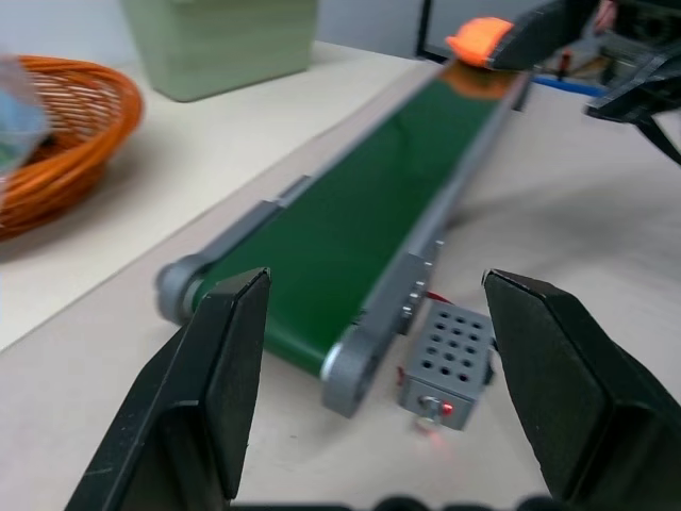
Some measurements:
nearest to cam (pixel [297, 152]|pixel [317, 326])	Pixel [317, 326]
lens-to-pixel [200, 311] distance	7.5 centimeters
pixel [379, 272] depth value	22.8 centimeters
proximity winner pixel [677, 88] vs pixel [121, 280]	Pixel [677, 88]
